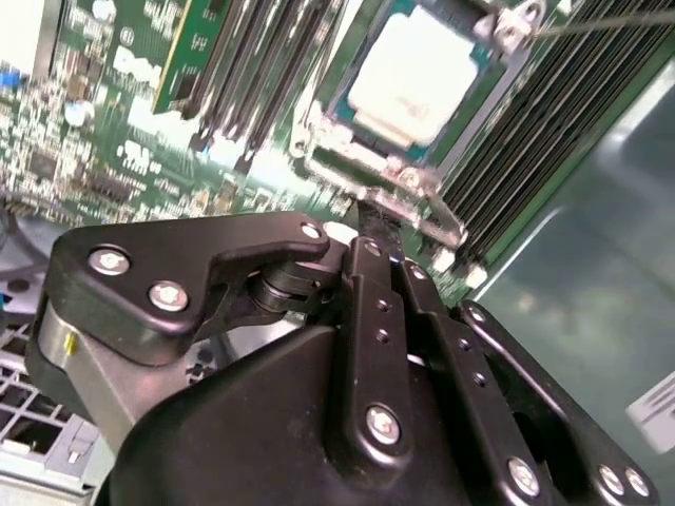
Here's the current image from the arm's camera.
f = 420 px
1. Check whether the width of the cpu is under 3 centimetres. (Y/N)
N
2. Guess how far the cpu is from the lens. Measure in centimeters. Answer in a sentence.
The cpu is at a depth of 17.0 centimetres.
